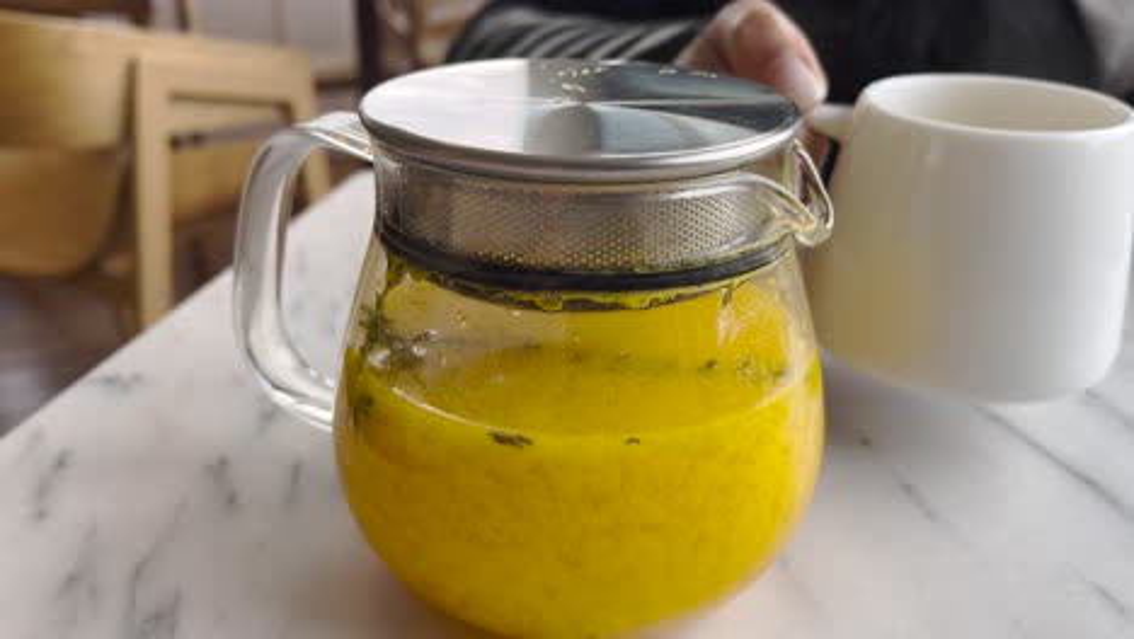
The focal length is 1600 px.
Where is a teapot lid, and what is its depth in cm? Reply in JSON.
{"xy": [580, 119], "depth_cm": 31.6}
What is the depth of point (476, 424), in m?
0.317
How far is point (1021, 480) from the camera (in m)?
0.410
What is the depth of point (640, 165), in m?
0.295
